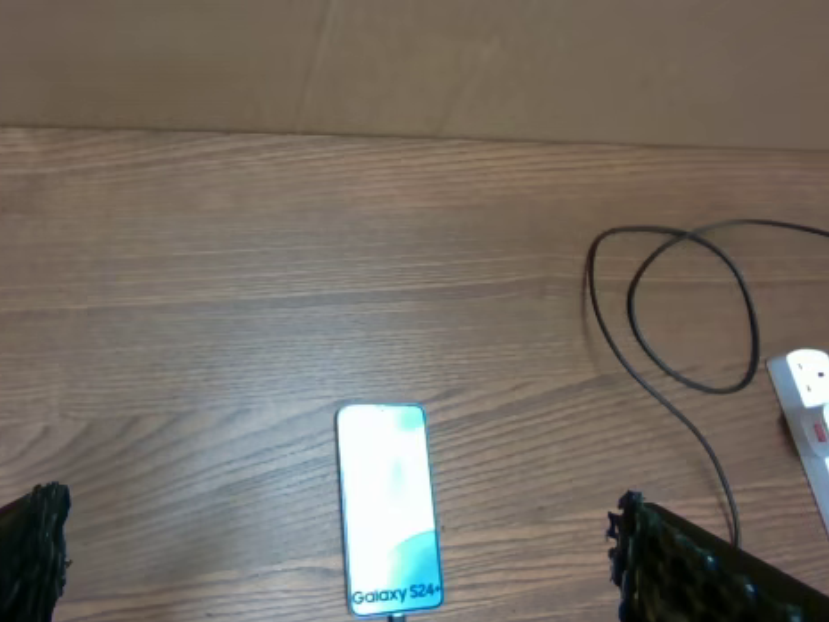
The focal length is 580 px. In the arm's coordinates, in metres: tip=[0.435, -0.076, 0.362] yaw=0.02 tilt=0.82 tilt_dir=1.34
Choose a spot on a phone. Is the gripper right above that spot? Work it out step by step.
Phone: pixel (393, 569)
Spot straight below the gripper: (216, 522)
Gap right in the picture: about 0.135 m
Gap up in the picture: about -0.033 m
Picture right, in the arm's axes = (cos(yaw), sin(yaw)) = (cos(0.02), sin(0.02)) = (1.000, 0.020)
Picture up, in the arm's axes = (-sin(yaw), cos(yaw)) = (-0.020, 1.000)
Move = gap right * picture right + gap up * picture up = 0.135 * (1.000, 0.020) + (-0.033) * (-0.020, 1.000) = (0.136, -0.030) m
New position = tip + move = (0.435, -0.076) + (0.136, -0.030) = (0.571, -0.106) m
Length of the move = sqrt(0.136^2 + (-0.030)^2) = 0.139 m
Lined up (within 0.02 m)? 0.139 >= 0.02, so no
